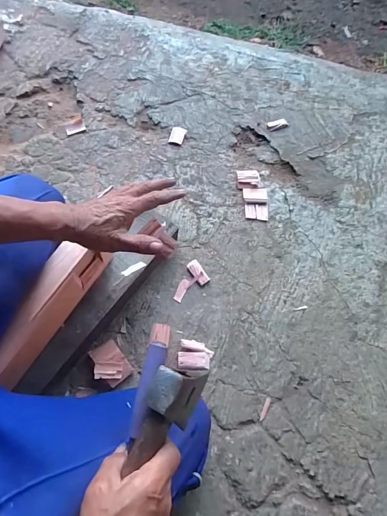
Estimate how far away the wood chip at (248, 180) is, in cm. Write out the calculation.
Edge pixels: (236, 179), (260, 179)
Real span ≈ 5.6 cm
Span in pixels = 260 − 236 = 24 px
Focal length ≈ 340 px
Depth = focal length × real span / span in pixels = 340 × 5.6 / 24 = 79.3 cm
